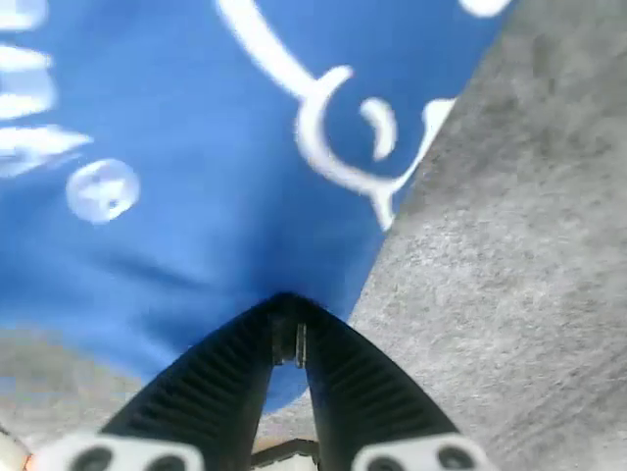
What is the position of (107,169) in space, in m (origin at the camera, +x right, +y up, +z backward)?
(-0.056, 0.017, -0.114)

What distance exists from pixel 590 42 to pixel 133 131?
111 mm

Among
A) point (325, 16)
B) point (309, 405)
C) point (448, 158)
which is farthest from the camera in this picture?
point (309, 405)

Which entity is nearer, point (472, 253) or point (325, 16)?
point (325, 16)

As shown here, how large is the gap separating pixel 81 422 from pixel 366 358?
0.625 feet

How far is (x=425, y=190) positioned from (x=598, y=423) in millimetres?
194

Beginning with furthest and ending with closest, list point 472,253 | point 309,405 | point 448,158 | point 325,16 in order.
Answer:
point 309,405 → point 472,253 → point 448,158 → point 325,16

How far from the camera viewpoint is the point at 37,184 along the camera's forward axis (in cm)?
11.6

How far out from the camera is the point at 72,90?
0.101 m

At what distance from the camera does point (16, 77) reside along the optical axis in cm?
9.9

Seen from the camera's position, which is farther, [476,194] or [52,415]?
[52,415]

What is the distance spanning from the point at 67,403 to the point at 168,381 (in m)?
0.156

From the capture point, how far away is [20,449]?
239 mm

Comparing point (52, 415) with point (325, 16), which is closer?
point (325, 16)

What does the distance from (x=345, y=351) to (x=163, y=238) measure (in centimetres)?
6.3

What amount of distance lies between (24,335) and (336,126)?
0.150m

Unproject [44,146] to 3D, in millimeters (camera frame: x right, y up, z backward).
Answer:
(-69, 22, -110)

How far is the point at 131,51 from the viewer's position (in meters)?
0.096

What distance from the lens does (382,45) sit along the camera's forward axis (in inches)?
3.76

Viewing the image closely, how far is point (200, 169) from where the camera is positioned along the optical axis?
0.375ft

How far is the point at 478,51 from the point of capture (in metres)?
0.104

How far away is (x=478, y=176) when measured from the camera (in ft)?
0.419

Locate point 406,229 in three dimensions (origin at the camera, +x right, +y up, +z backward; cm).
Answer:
(2.6, 0.2, -14.1)
